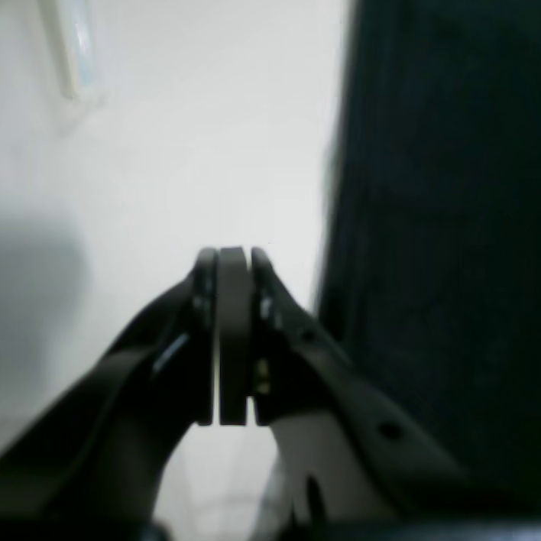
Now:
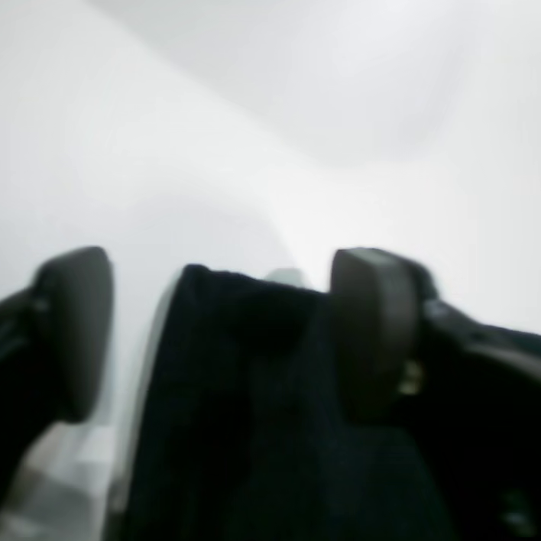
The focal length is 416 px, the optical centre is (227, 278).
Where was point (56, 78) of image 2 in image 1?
out of view
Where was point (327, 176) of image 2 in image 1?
out of view
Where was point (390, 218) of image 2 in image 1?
out of view
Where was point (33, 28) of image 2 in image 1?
out of view
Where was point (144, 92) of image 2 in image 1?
out of view
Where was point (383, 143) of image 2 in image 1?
out of view
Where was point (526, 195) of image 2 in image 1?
out of view
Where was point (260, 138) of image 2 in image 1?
out of view
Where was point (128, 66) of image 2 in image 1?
out of view
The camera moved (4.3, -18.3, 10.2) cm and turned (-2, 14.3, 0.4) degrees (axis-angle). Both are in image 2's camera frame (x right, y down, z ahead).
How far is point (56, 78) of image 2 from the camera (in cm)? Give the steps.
In image 1: out of view, so can't triangulate
Depth ≈ 13.2 cm
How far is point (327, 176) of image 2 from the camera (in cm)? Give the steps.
In image 1: out of view, so can't triangulate
Depth ≈ 14.3 cm
